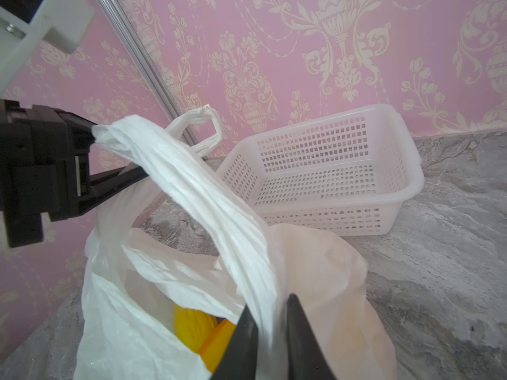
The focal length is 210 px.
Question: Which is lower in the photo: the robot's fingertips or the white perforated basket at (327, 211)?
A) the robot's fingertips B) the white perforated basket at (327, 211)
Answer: A

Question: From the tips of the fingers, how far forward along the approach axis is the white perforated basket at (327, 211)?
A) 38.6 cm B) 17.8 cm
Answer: B

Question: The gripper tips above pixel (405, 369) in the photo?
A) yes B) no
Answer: A

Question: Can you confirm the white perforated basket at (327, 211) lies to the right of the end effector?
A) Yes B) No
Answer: A

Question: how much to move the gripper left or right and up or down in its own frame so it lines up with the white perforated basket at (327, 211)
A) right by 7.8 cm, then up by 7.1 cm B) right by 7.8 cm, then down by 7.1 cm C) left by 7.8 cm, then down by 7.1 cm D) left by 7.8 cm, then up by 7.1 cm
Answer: B

